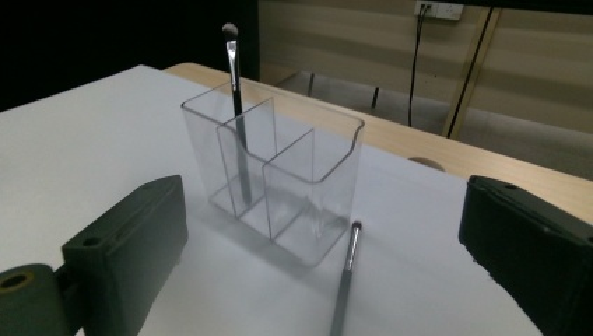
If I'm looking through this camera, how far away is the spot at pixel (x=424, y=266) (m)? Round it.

0.23

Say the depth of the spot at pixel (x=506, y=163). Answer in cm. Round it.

36

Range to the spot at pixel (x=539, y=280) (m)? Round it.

0.07

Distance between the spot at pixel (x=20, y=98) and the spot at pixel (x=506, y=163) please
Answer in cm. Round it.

98

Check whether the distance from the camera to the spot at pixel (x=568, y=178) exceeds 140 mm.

Yes

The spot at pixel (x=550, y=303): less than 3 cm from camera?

No

